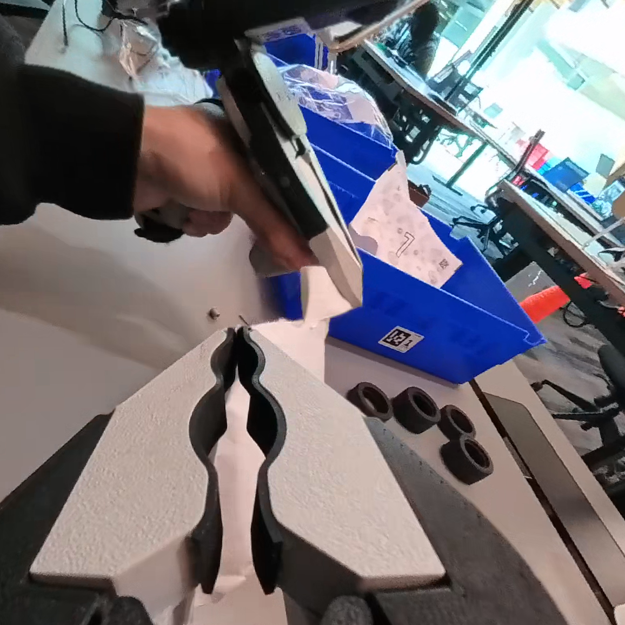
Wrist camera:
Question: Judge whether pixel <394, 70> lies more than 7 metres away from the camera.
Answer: no

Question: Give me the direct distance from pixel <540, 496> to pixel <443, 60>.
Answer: 5.21 metres

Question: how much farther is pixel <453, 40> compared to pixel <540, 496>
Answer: 4.55 metres

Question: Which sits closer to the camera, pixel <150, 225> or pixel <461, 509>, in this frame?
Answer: pixel <461, 509>

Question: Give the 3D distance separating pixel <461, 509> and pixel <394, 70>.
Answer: 3.55 metres

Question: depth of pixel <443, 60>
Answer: 4.93 metres

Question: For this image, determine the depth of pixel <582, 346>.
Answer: 4.52 metres

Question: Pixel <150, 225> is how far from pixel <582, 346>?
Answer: 4.93 metres

